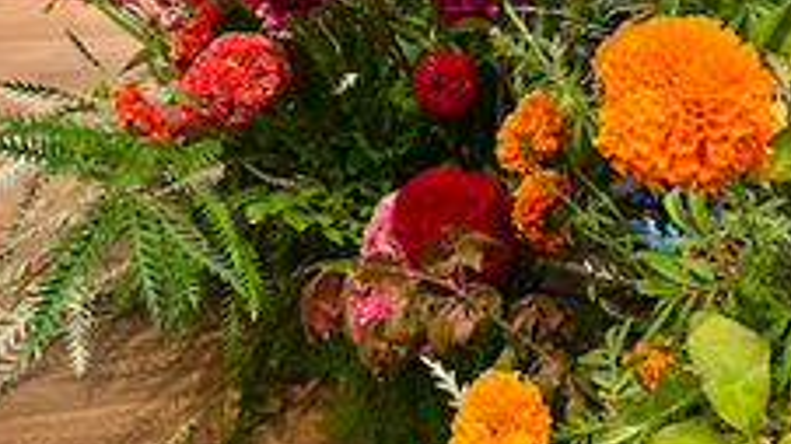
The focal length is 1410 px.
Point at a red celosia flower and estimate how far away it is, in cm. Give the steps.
Pixel: (456, 218)
Edge pixels: (400, 194), (516, 246)
Span in pixels = √((516 - 400)² + (246 - 194)²) = 127 px
Physical span ≈ 8.2 cm
Distance = focal length × physical span / span in pixels = 1410 × 8.2 / 127 = 91.0 cm
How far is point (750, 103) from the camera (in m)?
0.597
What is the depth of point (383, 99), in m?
1.111
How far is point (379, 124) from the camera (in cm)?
111.3
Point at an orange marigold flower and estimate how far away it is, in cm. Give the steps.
Pixel: (684, 103)
Edge pixels: (596, 54), (768, 155)
Span in pixels = √((768 - 596)² + (155 - 54)²) = 199 px
Physical span ≈ 8.4 cm
Distance = focal length × physical span / span in pixels = 1410 × 8.4 / 199 = 59.5 cm
